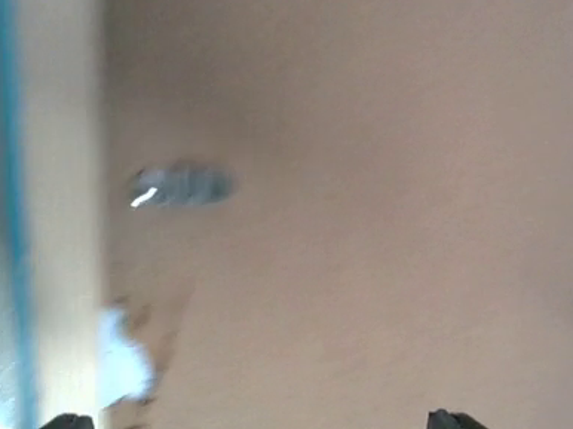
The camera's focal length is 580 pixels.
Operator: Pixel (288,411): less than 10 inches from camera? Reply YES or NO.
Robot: YES.
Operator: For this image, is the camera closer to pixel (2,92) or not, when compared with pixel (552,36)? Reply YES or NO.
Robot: YES.
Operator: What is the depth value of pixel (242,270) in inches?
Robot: 6.0 inches.
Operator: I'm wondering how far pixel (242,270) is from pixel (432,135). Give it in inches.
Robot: 2.9 inches.
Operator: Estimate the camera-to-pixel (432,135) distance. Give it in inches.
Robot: 7.1 inches.
